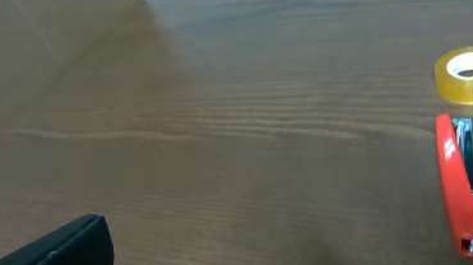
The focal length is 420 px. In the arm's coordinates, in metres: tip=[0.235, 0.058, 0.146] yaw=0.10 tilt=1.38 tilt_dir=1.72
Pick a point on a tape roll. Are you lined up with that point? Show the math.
Tape roll: at (471, 68)
Spot straight below the gripper: below the image
Offset right in the image: about 0.110 m
Offset up in the image: about 0.229 m
Image right, in the arm's axes = (cos(yaw), sin(yaw)) = (cos(0.10), sin(0.10)) = (0.995, 0.100)
Image up, in the arm's axes = (-sin(yaw), cos(yaw)) = (-0.100, 0.995)
Move = offset right * image right + offset up * image up = 0.110 * (0.995, 0.100) + 0.229 * (-0.100, 0.995) = (0.087, 0.239) m
Goal = tip + move = (0.235, 0.058) + (0.087, 0.239) = (0.322, 0.297) m
Distance to move = sqrt(0.087^2 + 0.239^2) = 0.254 m
Lined up (within 0.02 m)? 0.254 >= 0.02, so no
